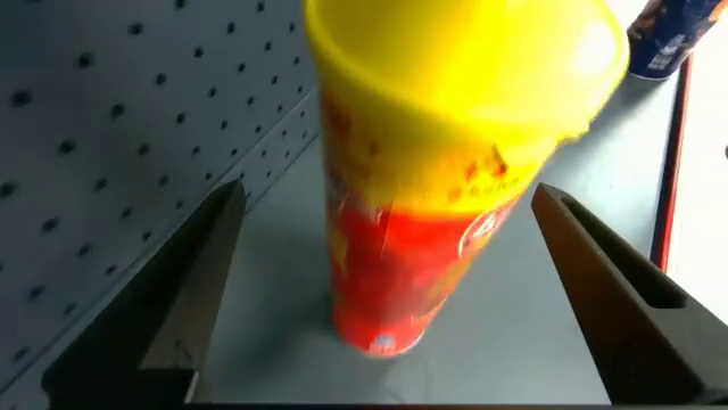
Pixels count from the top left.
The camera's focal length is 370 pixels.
**Estimate how far from the lens the can @ 398,262 is.**
~135 millimetres.

**ok so the spot at pixel 356,280 and the spot at pixel 655,359, which one is further away from the camera in this shot**
The spot at pixel 356,280.

**Compare the depth of the spot at pixel 496,251 and the spot at pixel 585,255. Which is farther?**
The spot at pixel 496,251.

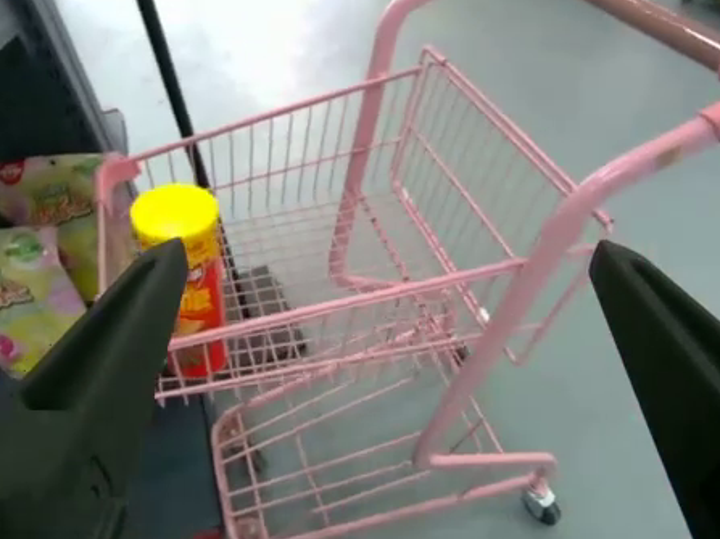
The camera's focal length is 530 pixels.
**Estimate how far from the lens the spot at pixel 525,103 is.**
~2202 millimetres.

**ok so the spot at pixel 364,394 and the spot at pixel 533,275, which one is further away from the camera in this shot**
The spot at pixel 364,394.

**Compare the depth of the spot at pixel 147,74 and the spot at pixel 525,449. Which is farther?**
The spot at pixel 147,74.

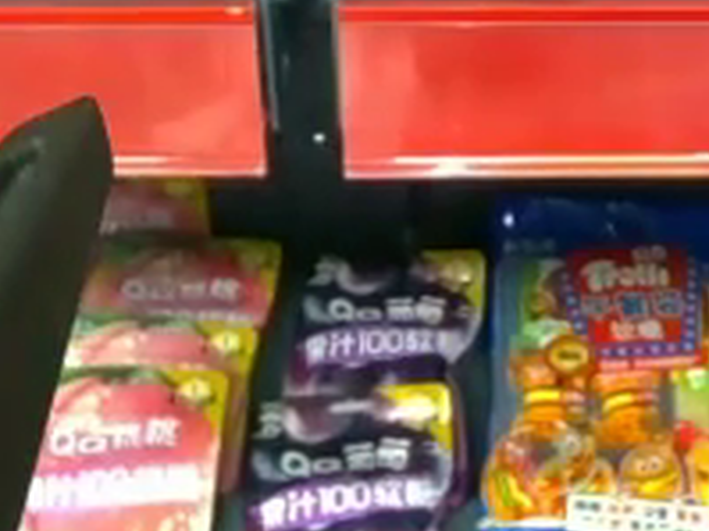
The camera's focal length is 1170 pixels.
**Estimate how far from the lens the snack bags @ 643,393 is.**
~627 millimetres.

**ok so the spot at pixel 293,244 and the spot at pixel 44,65, which one is further away from the camera in this shot**
The spot at pixel 293,244.

**Compare the depth of the spot at pixel 204,525 and the spot at pixel 19,290. Which is farther?**
The spot at pixel 204,525.

